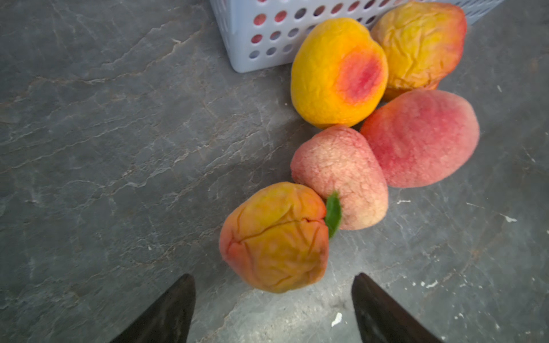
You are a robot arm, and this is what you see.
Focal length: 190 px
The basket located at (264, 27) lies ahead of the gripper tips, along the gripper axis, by 10 cm.
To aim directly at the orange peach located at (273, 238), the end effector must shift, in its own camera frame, up.
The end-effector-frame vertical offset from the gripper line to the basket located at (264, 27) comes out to 11 cm up.
